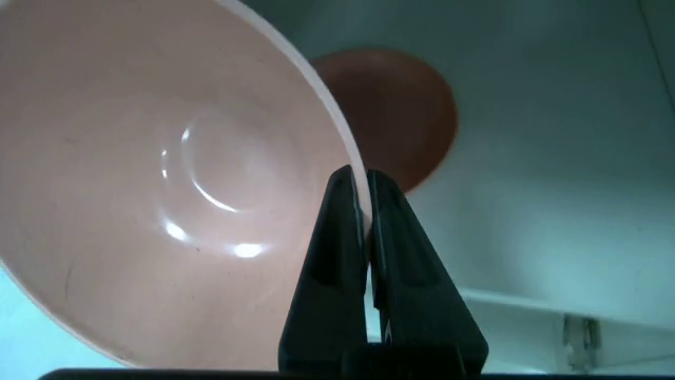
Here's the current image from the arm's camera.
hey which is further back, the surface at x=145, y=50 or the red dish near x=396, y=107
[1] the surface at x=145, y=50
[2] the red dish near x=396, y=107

[2]

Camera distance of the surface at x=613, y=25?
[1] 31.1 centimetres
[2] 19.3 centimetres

[1]

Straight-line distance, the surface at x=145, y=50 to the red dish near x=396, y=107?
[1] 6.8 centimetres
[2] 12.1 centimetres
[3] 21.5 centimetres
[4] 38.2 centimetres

[3]

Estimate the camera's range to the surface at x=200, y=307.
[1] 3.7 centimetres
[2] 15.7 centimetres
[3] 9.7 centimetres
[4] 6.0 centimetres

[2]

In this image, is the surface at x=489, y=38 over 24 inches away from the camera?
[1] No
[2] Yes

[1]

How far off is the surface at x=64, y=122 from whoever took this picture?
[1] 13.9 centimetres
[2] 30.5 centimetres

[1]

